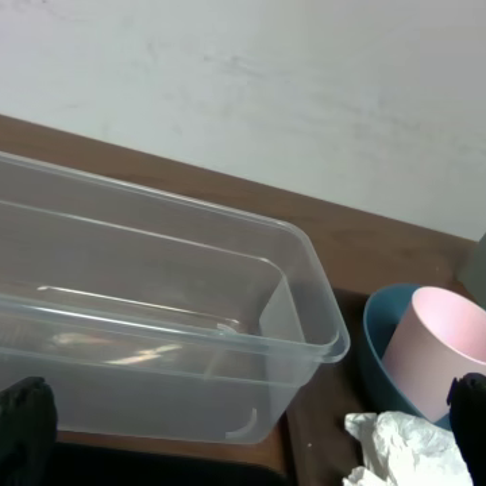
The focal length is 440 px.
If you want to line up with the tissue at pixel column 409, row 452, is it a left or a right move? It's right for the tissue at pixel column 409, row 452.
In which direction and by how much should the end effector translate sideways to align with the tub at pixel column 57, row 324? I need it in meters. Around 0.083 m left.
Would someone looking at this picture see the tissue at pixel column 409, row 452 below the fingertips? Yes.
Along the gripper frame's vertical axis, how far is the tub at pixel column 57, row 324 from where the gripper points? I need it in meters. It's 0.042 m down.
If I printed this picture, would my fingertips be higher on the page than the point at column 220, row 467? Yes.
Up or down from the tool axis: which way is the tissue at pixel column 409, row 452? Move down.
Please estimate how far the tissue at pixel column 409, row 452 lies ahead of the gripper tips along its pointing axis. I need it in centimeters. The tissue at pixel column 409, row 452 is 10.9 cm ahead.
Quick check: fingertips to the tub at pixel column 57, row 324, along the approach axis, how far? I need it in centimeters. Around 8.3 cm forward.
